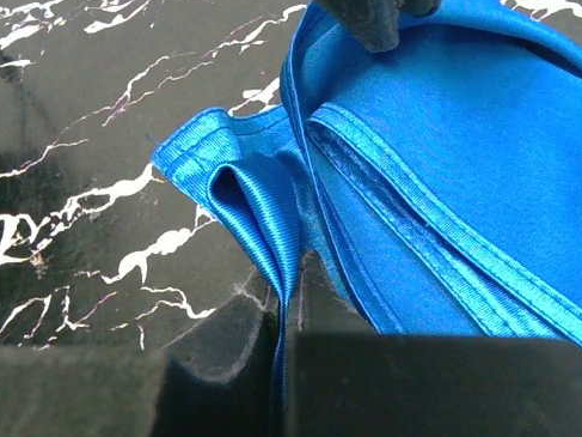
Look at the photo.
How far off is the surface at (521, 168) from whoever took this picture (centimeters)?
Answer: About 14.3 cm from the camera.
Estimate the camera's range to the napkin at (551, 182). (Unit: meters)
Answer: About 0.139 m from the camera.
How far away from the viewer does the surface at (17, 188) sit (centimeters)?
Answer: Looks like 22.4 cm.
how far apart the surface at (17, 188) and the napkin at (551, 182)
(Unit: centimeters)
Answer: They're about 20.7 cm apart.
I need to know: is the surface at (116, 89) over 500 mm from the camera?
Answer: no
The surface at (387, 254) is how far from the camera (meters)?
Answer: I'd estimate 0.144 m.
